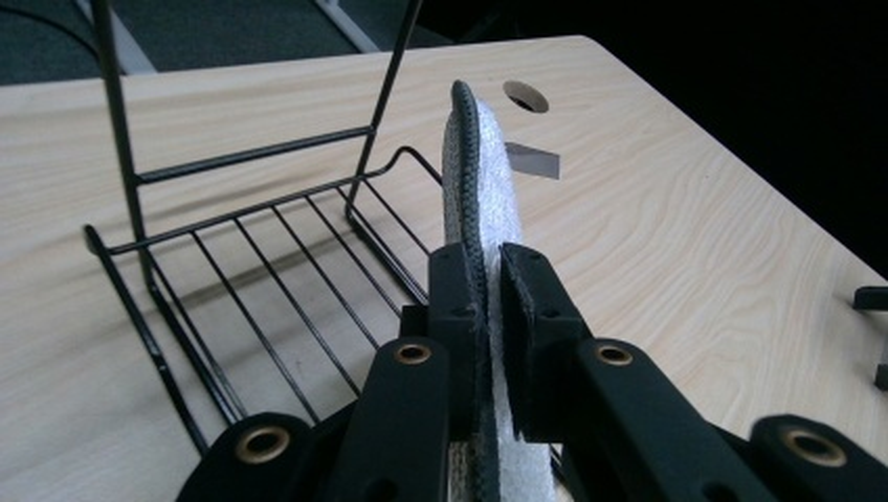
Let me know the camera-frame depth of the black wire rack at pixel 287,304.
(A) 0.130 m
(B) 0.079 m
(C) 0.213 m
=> (C)
